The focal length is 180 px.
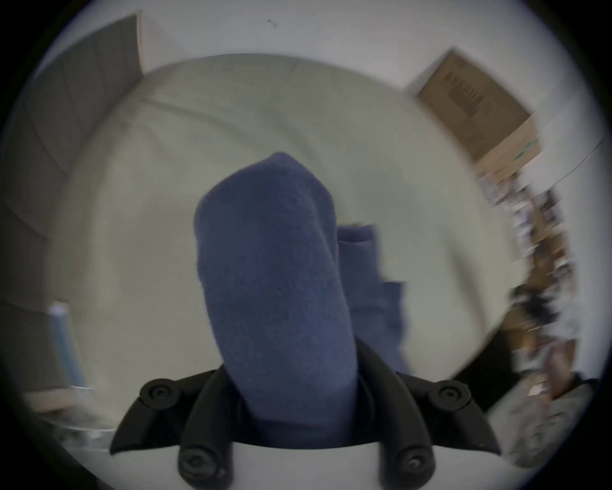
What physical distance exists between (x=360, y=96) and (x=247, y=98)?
402 mm

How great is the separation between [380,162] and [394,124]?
26.2 centimetres

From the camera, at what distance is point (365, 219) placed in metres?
0.268

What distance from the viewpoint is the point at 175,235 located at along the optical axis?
0.195 meters

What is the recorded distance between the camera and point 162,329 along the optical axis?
157mm

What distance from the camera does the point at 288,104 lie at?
0.343m

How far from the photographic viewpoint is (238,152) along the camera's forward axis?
0.848 ft

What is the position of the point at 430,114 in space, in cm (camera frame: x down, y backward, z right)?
(-77.1, -71.1, 73.2)

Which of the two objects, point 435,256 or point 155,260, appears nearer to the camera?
point 155,260

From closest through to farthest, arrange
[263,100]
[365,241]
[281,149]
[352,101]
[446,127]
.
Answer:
1. [365,241]
2. [281,149]
3. [263,100]
4. [352,101]
5. [446,127]

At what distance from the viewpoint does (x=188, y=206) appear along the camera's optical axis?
0.691 feet

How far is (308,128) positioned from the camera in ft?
1.052

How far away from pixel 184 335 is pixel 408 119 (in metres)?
0.869

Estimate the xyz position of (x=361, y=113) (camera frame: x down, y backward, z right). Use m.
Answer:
(-0.375, -0.411, 0.157)

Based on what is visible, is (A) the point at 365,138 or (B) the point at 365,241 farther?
(A) the point at 365,138

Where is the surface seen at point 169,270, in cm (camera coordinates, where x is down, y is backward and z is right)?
(3.0, -18.1, -16.9)

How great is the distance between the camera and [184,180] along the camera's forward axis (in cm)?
22.1

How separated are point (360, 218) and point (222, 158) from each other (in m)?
0.237

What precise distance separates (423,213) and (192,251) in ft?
1.326

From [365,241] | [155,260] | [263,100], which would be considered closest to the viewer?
[155,260]

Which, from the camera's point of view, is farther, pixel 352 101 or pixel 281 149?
pixel 352 101

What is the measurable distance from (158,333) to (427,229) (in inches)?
18.25

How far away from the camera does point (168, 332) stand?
15.8 centimetres
